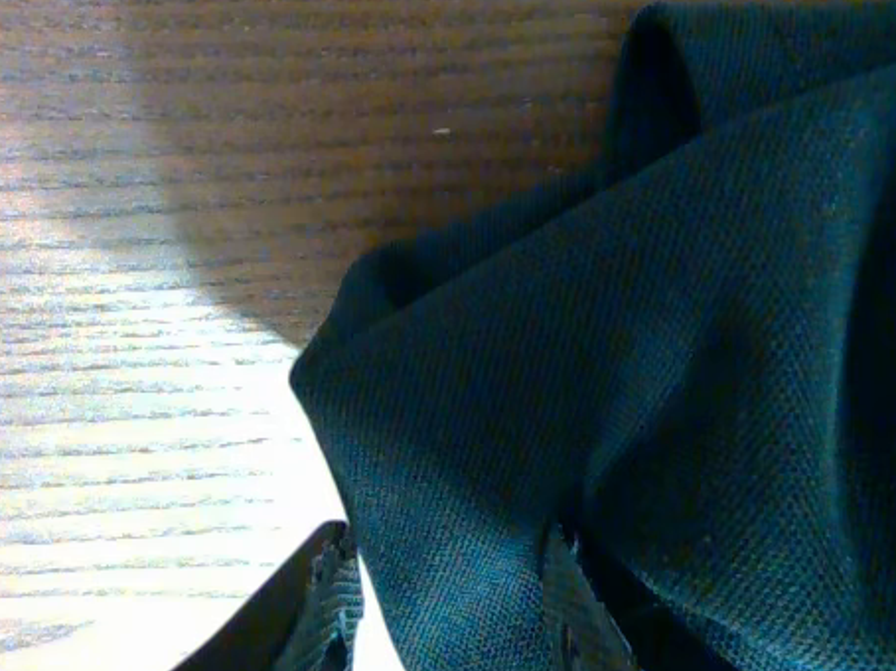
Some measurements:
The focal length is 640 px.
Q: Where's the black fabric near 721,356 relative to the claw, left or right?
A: Right.
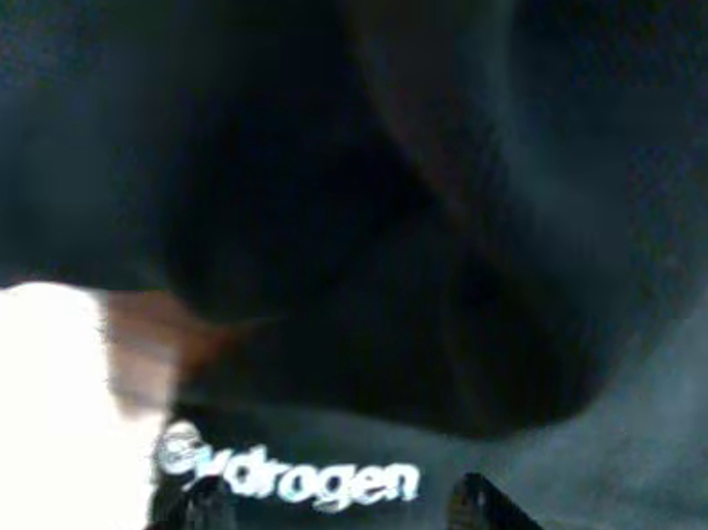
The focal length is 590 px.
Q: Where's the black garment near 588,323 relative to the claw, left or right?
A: Right.
